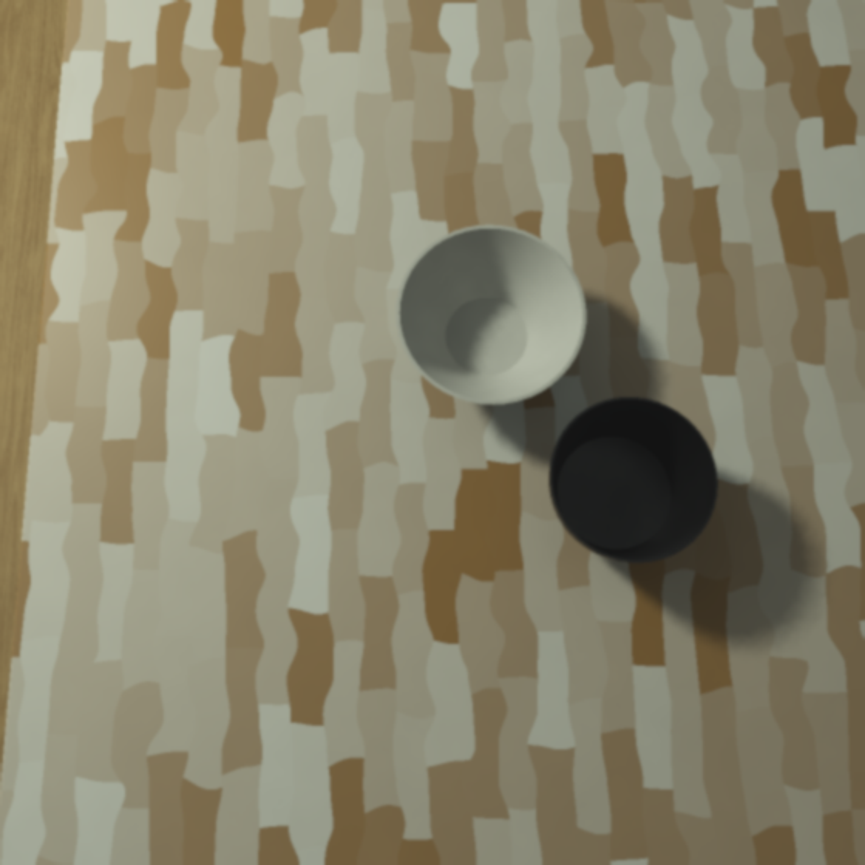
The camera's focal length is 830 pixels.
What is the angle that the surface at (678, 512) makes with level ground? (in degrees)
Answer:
approx. 75°
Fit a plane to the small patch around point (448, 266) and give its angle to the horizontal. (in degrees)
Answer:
approx. 56°
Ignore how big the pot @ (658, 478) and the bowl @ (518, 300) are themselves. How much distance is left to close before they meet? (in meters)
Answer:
approx. 0.03 m
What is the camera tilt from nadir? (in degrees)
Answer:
approx. 13°
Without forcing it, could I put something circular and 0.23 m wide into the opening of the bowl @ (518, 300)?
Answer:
no
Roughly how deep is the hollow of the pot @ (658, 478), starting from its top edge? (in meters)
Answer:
approx. 0.07 m
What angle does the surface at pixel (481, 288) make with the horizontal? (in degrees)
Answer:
approx. 55°
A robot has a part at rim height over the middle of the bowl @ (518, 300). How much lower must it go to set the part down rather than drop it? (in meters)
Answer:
approx. 0.06 m
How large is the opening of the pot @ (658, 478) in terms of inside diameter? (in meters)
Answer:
approx. 0.12 m
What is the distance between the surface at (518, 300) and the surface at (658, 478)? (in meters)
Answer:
approx. 0.20 m
